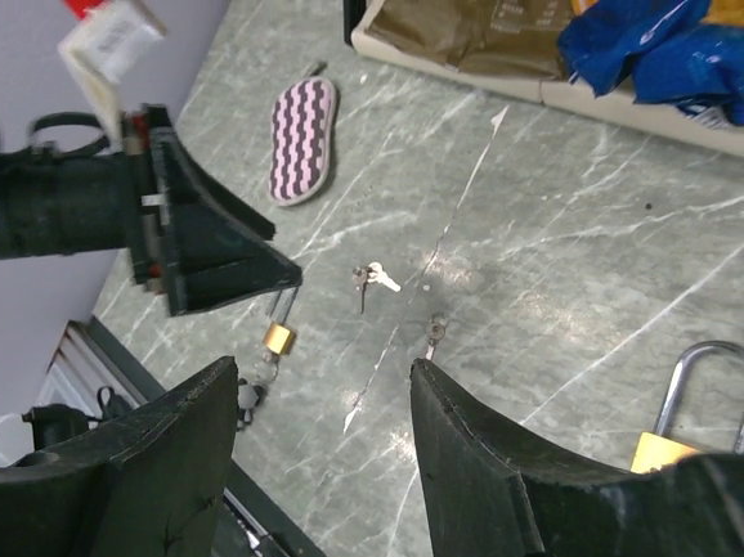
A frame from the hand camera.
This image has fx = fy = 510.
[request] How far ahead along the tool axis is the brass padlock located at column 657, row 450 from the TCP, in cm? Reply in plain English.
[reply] To be level with the brass padlock located at column 657, row 450, the gripper must still advance 5.3 centimeters.
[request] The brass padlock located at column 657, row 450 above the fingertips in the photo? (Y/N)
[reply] N.
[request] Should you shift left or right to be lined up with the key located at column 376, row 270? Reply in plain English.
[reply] Horizontally, the key located at column 376, row 270 is offset from the gripper to the right.
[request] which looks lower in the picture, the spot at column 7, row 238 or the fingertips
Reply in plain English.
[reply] In the picture, the fingertips appear lower than the spot at column 7, row 238.
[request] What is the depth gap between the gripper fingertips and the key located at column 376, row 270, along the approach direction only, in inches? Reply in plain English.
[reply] Only counting the approach direction, the key located at column 376, row 270 is forward of the fingertip plane by 10.2 inches.
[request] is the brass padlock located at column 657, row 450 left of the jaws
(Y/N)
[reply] N
